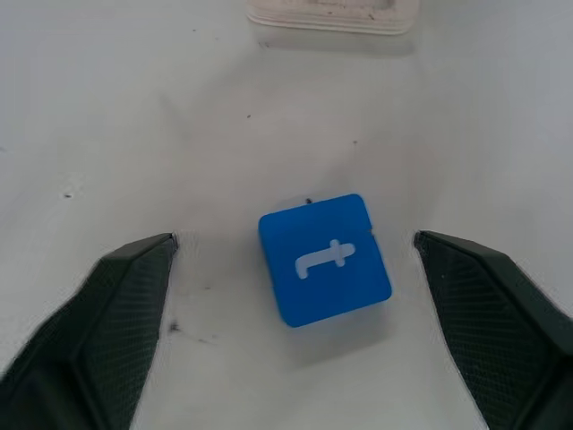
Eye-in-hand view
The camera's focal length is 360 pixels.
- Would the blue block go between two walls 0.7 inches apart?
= Nope.
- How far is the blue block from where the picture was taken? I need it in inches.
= 3.9
